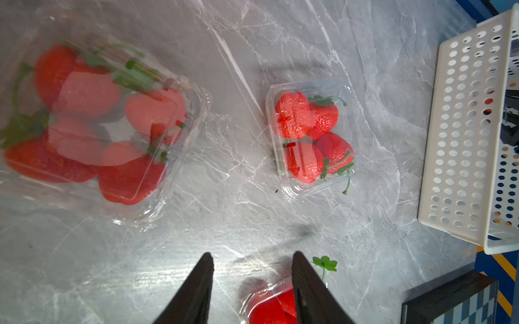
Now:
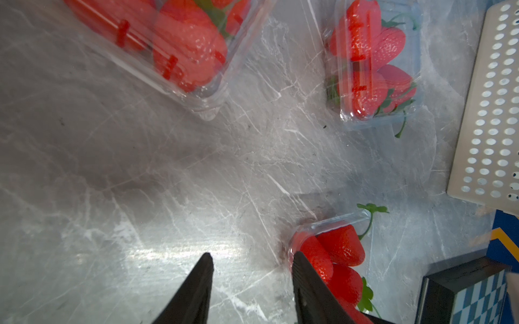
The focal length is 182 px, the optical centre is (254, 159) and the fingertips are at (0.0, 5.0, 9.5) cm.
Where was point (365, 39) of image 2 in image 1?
[295, 126]
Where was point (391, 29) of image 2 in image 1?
[322, 109]
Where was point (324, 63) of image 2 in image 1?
[270, 138]
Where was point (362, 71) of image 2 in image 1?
[296, 154]
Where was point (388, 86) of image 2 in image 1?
[324, 158]
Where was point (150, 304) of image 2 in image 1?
out of view
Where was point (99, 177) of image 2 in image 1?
[64, 282]
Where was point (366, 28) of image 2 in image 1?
[293, 119]
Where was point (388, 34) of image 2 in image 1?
[320, 113]
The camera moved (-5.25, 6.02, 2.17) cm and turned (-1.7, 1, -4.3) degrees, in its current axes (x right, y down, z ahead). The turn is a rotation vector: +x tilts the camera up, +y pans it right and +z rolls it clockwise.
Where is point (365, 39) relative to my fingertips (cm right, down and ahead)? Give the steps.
Same point in image 1: (295, 126)
Lens distortion: small
With the camera's turn undone = (295, 126) rotated by (1.7, -1, 4.3) degrees = (294, 124)
Shift in y = 124 - 39 = 85 px
Pixels from centre = 124 - 159 = -35 px
Depth = (focal length · move down - pixels from centre · move ahead) / shift = (182 · 6.02 - (-35) · 2.17) / 85 = (1095.64 - (-75.95)) / 85 = 1171.59 / 85 = 13.8 cm
Right of the camera ≈ 8.4 cm
Down from the camera ≈ -8.5 cm
Offset = (right, down, depth) - fingertips = (8.4, -8.5, 13.8) - (0.0, 5.0, 9.5) = (8.4, -13.5, 4.3) cm
Between the fingers? no
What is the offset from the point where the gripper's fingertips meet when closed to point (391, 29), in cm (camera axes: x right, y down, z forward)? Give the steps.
Same point in image 1: (322, 109)
Lens distortion: small
With the camera's turn undone = (322, 109) rotated by (1.7, -1, 4.3) degrees = (323, 109)
Shift in y = 109 - 29 = 80 px
Pixels from centre = 109 - 159 = -50 px
Depth = (focal length · move down - pixels from centre · move ahead) / shift = (182 · 6.02 - (-50) · 2.17) / 80 = (1095.64 - (-108.5)) / 80 = 1204.14 / 80 = 15.1 cm
Right of the camera ≈ 11.4 cm
Down from the camera ≈ -10.1 cm
Offset = (right, down, depth) - fingertips = (11.4, -10.1, 15.1) - (0.0, 5.0, 9.5) = (11.4, -15.1, 5.6) cm
Between the fingers? no
